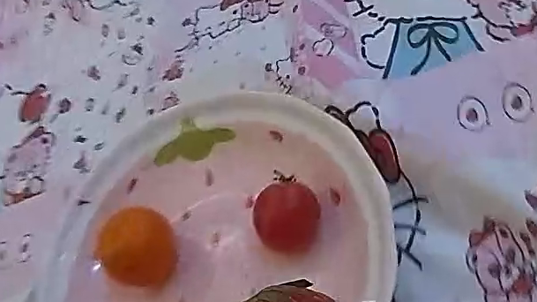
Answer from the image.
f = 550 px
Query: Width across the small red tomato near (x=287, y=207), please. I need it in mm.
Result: ~34 millimetres
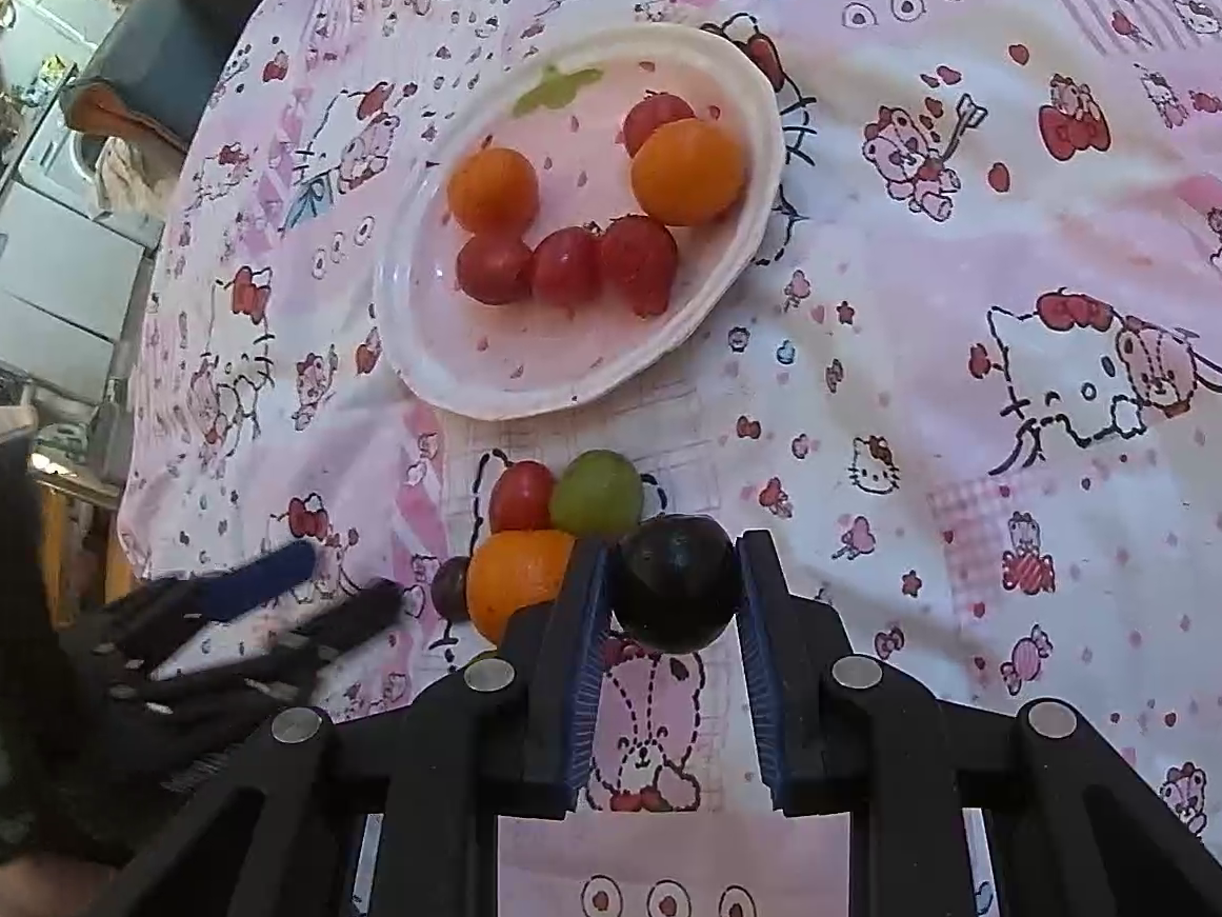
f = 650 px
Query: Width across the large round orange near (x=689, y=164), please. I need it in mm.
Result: ~42 millimetres
